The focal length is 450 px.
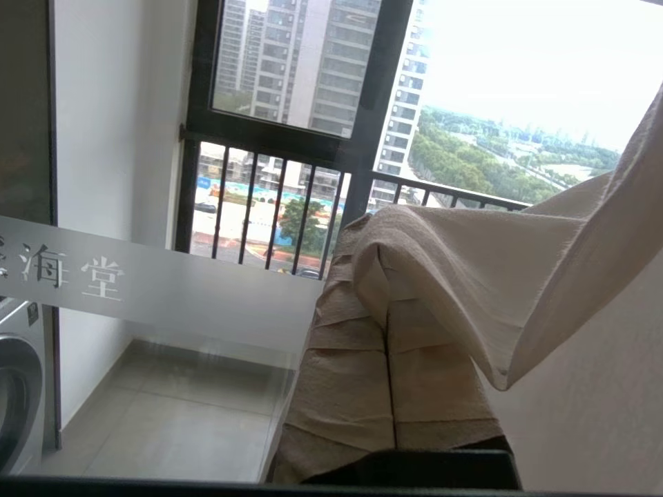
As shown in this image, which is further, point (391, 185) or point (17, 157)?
point (391, 185)

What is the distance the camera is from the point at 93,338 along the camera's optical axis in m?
1.636

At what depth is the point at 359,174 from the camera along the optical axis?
1926 mm

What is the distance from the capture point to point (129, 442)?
5.306 ft

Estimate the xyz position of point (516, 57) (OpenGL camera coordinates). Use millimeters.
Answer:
(740, 763, -1786)

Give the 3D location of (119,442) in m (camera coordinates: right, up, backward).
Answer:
(-0.761, -0.700, -1.609)

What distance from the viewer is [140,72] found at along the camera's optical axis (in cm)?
160.1

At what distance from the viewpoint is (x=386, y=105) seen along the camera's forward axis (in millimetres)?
1853

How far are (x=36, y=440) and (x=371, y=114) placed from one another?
163.5 centimetres

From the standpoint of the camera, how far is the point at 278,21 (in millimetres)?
1763

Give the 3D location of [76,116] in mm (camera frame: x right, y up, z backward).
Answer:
(-725, 375, -1284)

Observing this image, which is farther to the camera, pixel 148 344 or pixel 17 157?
pixel 148 344

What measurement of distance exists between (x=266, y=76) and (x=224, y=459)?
1490 mm

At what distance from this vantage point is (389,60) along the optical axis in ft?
5.900

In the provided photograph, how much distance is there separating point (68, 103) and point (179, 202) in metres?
0.718

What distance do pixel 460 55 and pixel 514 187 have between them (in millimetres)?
602

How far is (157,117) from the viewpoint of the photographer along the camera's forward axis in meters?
1.728

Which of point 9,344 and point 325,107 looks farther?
point 325,107

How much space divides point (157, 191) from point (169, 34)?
58.8 cm

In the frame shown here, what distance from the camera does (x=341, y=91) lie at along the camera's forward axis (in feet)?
6.045

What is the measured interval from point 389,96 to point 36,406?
5.326 feet
